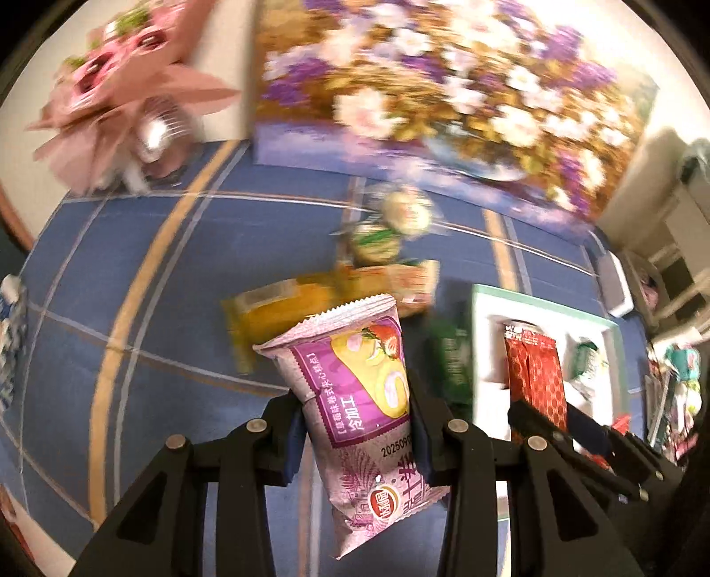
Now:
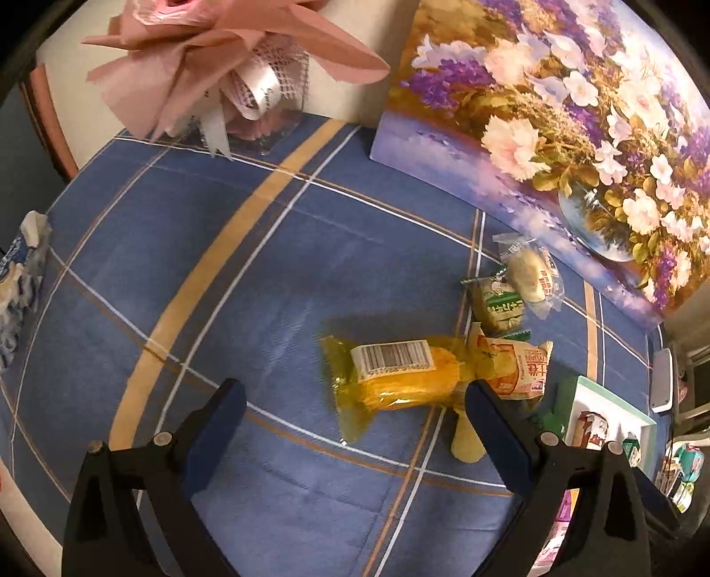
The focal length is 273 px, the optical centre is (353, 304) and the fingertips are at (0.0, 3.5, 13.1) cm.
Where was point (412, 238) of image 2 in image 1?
[294, 214]
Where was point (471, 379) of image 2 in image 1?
[336, 297]
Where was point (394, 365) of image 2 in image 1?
[265, 300]
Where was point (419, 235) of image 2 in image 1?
[301, 210]
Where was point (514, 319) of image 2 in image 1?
[391, 251]
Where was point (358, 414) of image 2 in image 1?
[249, 348]
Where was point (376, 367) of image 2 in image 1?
[250, 305]
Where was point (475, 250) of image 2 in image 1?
[353, 208]
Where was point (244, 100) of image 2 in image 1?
[145, 150]
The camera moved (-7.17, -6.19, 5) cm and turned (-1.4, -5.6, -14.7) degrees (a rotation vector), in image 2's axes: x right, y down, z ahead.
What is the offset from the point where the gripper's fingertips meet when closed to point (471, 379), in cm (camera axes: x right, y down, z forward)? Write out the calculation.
Same point in image 1: (336, 297)
Lens distortion: too large to triangulate
Estimated depth: about 17.4 cm
Right of the camera: about 8.2 cm
Down from the camera: about 5.2 cm
Offset = (right, down, depth) - fingertips = (8.2, 5.2, 17.4) - (0.0, 3.5, 13.1) = (8.2, 1.7, 4.3) cm
Would the fingertips close on that exact spot? no
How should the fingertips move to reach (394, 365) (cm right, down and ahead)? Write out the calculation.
Same point in image 1: (265, 300)
Lens distortion: small
Without the rotation = (265, 300) rotated by (1.4, 5.6, 14.7) degrees = (298, 275)
Parallax in x = 298 - 394 = -96 px
Pixels from centre = 298 - 353 = -55 px
Depth = (focal length * move right - pixels from centre * move ahead) / parallax = (273 * (-7.17) - (-55) * 5) / (-96) = (-1957.41 - (-275)) / (-96) = -1682.41 / (-96) = 17.5 cm
Right of the camera = (x - centre x) * depth / focal length = (394 - 353) * 17.5 / 273 = 2.6 cm
Down from the camera = (y - centre y) * depth / focal length = (365 - 304) * 17.5 / 273 = 3.9 cm
Offset = (right, down, depth) - fingertips = (2.6, 3.9, 17.5) - (0.0, 3.5, 13.1) = (2.6, 0.4, 4.4) cm
Would the fingertips close on that exact spot? no
